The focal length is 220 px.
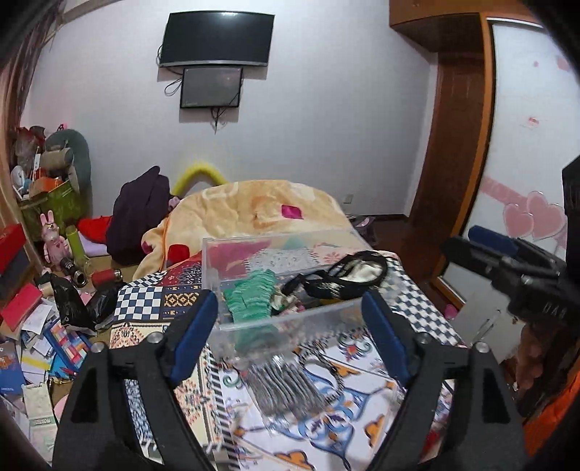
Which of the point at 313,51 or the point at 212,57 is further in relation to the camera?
the point at 313,51

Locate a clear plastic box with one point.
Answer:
[290,318]

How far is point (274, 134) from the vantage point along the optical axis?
59.44 inches

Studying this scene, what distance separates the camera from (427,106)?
1753 mm

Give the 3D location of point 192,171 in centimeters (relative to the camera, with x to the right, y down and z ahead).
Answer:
(-69.4, -44.0, 142.0)

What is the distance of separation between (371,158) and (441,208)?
87.0 cm

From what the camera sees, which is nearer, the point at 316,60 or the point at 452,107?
the point at 316,60

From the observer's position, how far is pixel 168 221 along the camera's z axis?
72.3 cm

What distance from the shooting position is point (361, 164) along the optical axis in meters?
1.87

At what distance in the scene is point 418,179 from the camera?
2.10 meters

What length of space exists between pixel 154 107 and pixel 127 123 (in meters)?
0.23

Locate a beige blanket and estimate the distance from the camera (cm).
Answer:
[253,214], 81.5 cm

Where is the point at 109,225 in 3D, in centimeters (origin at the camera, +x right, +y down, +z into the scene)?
(-70.0, -3.3, 65.0)

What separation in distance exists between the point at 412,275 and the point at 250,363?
1564mm

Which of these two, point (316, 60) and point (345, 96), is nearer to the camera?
point (316, 60)

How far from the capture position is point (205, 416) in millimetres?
165

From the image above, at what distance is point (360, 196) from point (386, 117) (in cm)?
80.7

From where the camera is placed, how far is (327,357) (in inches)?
9.87

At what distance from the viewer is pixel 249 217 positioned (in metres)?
0.81
